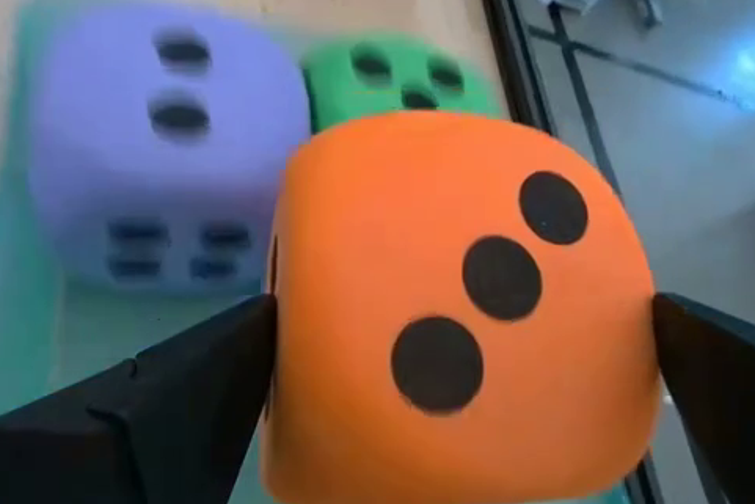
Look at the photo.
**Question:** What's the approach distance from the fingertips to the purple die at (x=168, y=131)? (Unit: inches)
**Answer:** I'd say 2.1 inches.

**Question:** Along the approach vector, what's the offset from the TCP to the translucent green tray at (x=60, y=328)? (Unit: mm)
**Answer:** The translucent green tray at (x=60, y=328) is 64 millimetres ahead.

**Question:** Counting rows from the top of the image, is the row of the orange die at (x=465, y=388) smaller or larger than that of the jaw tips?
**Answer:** The row number is larger for the orange die at (x=465, y=388).

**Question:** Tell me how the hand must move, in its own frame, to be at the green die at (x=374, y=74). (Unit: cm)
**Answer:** In the end effector's own frame, reaching the green die at (x=374, y=74) takes a move of 2.6 centimetres left, 4.4 centimetres up and 10.5 centimetres forward.

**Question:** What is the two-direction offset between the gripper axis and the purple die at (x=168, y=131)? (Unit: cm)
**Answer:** To center the purple die at (x=168, y=131) on the tool axis, the gripper moves 8.3 centimetres left and 3.1 centimetres up.

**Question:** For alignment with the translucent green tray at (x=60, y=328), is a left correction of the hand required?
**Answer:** Yep.

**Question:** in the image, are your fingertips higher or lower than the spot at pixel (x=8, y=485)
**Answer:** The fingertips are higher in the image.

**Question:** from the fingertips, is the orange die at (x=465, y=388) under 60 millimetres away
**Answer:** Yep.

